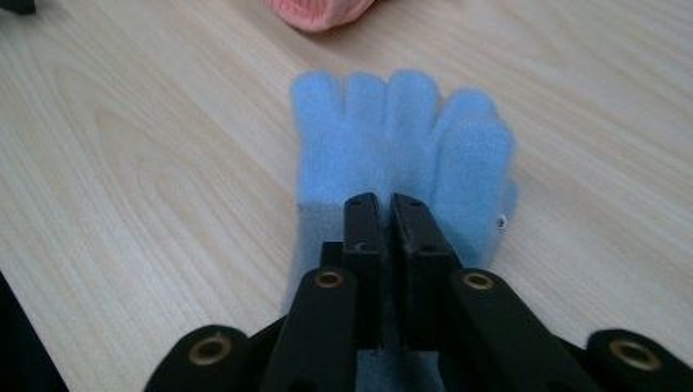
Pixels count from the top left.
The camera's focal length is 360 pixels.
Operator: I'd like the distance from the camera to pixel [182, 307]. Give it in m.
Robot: Looks like 0.135 metres.
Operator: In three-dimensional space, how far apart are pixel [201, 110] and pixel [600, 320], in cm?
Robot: Estimated: 18.3 centimetres.
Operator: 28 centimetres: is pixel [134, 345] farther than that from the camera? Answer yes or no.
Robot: no
